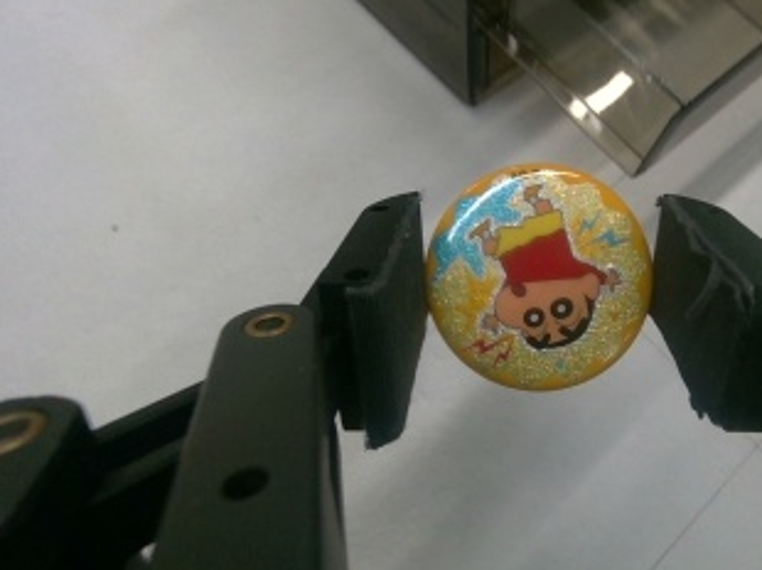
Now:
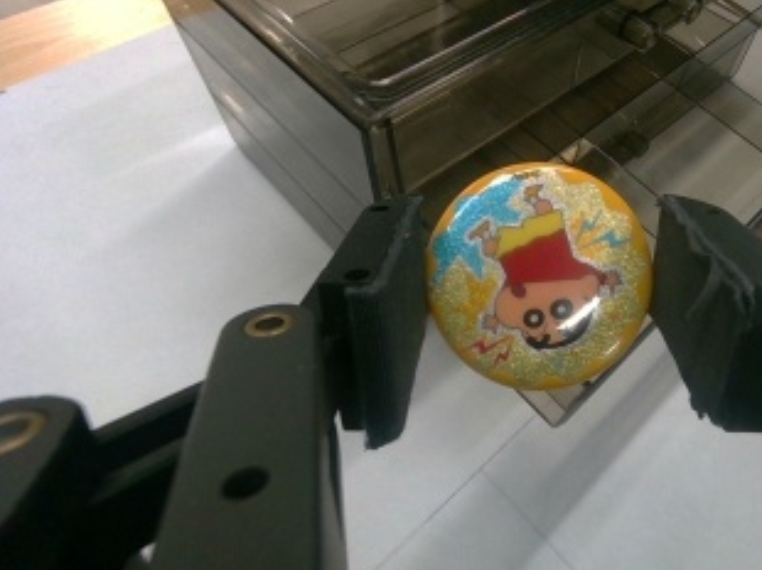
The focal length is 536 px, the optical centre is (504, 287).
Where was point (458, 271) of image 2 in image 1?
moved
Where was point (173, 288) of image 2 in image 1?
[227, 63]
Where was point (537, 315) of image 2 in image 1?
moved
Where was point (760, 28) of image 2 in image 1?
out of view
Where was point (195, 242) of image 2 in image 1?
[246, 20]
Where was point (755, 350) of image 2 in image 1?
on the gripper
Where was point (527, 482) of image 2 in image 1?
hidden
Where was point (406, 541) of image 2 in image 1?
hidden
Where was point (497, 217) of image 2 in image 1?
moved
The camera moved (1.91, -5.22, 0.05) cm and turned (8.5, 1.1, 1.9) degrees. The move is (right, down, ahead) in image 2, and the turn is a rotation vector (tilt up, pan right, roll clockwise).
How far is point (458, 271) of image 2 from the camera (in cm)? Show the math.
Match in image 1: it moved, so can't triangulate
Depth by eye ≈ 9.4 cm
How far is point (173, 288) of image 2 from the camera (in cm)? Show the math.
Match in image 1: (227, 63)
Lens distortion: small
Without the rotation = (227, 63) rotated by (-8.5, -1.1, -1.9) degrees = (222, 159)
Shift in y = 159 - 288 = -129 px
Pixels from centre = 159 - 287 = -128 px
Depth = (focal length × move down - pixels from centre × move ahead) / shift = (536 × (-5.22) - (-128) × 0.05) / (-129) = (-2797.92 - (-6.4)) / (-129) = -2791.52 / (-129) = 21.6 cm
